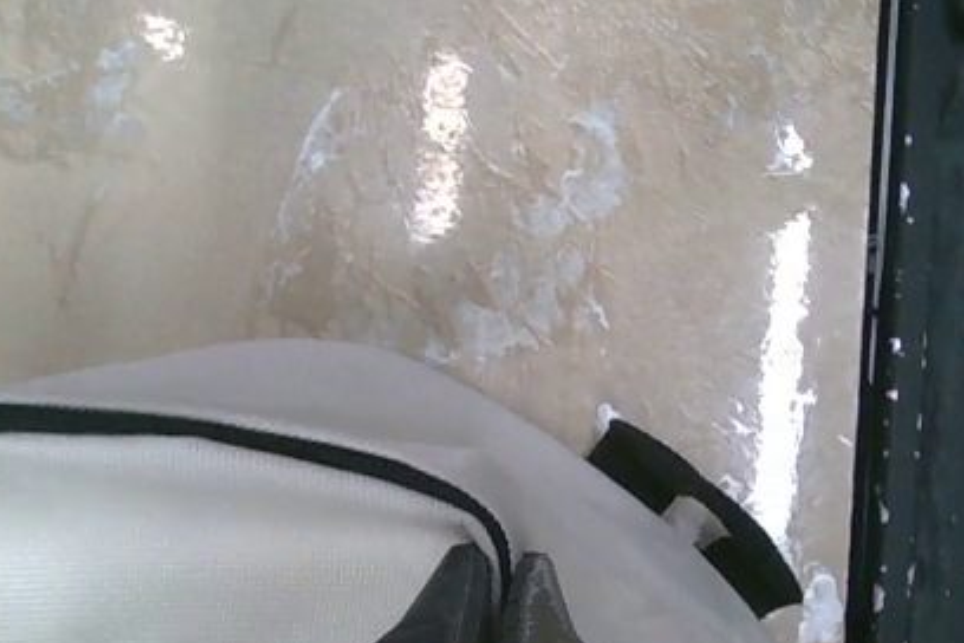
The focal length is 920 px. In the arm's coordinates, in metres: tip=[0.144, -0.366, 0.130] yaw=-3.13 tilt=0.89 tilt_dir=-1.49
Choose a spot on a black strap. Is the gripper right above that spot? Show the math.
Black strap: at (636, 459)
Going straight down, the gripper lands at: (551, 526)
Gap right in the image ≈ 0.024 m
Gap up in the image ≈ 0.020 m
Image right, in the arm's axes = (cos(yaw), sin(yaw)) = (cos(-3.13), sin(-3.13)) = (-1.000, -0.012)
Image up, in the arm's axes = (-sin(yaw), cos(yaw)) = (0.012, -1.000)
Move = gap right · image right + gap up · image up = 0.024 · (-1.000, -0.012) + 0.020 · (0.012, -1.000) = (-0.024, -0.020) m
Target = tip + move = (0.144, -0.366) + (-0.024, -0.020) = (0.120, -0.386) m
Distance to move = √((-0.024)² + (-0.020)²) = 0.031 m
Lined up (within 0.02 m)? 0.031 ≥ 0.02, so no
